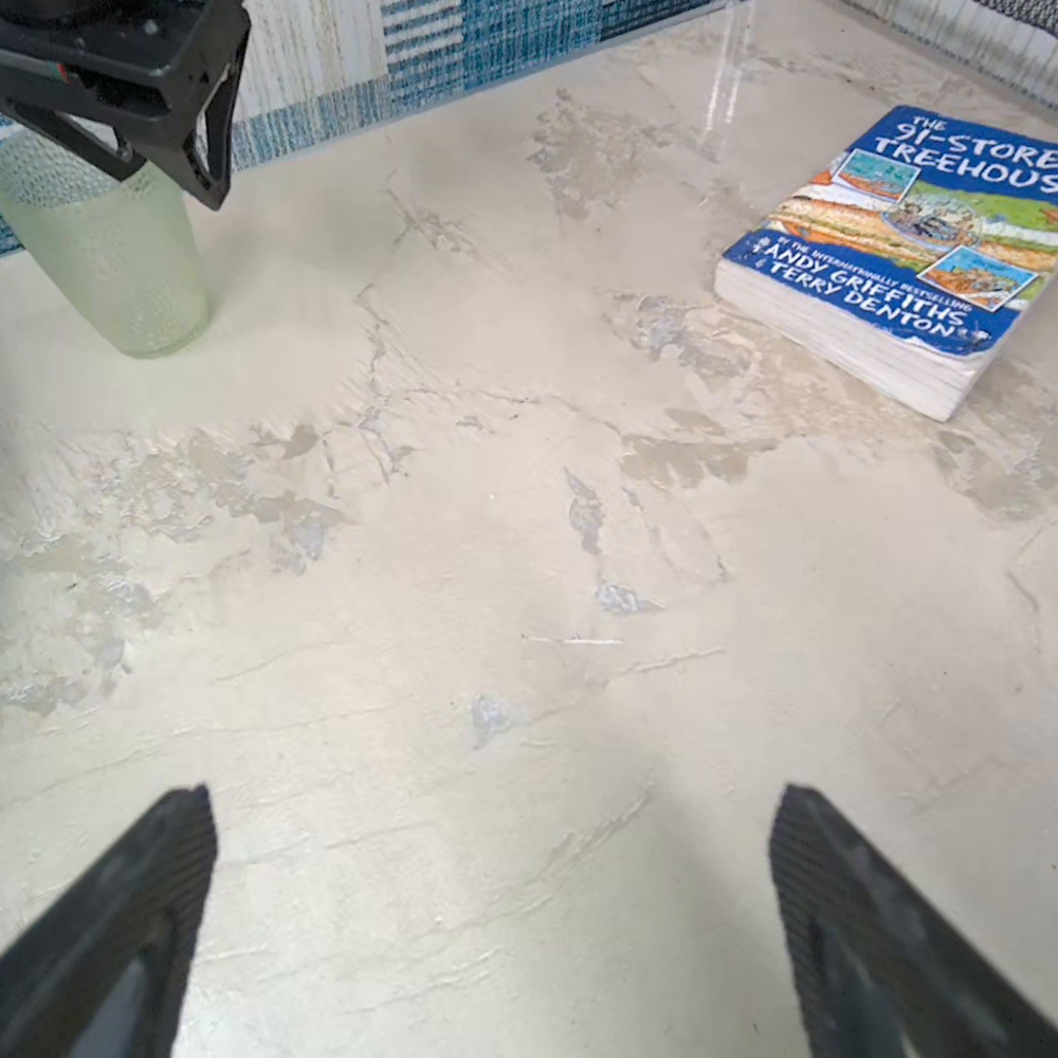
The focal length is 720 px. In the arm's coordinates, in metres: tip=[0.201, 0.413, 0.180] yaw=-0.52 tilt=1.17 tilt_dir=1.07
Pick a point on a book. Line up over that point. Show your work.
Book: pixel (927, 247)
Going straight down, the gripper lands at: (502, 974)
Gap right in the picture ≈ 0.224 m
Gap up in the picture ≈ 0.281 m
Picture right, in the arm's axes = (cos(yaw), sin(yaw)) = (cos(-0.52), sin(-0.52)) = (0.868, -0.497)
Picture up, in the arm's axes = (-sin(yaw), cos(yaw)) = (0.497, 0.868)
Move = gap right × picture right + gap up × picture up = 0.224 × (0.868, -0.497) + 0.281 × (0.497, 0.868) = (0.334, 0.133) m
Goal = tip + move = (0.201, 0.413) + (0.334, 0.133) = (0.535, 0.546) m
Length of the move = √(0.334² + 0.133²) = 0.360 m
Already lined up (within 0.02 m)? 0.360 ≥ 0.02, so no
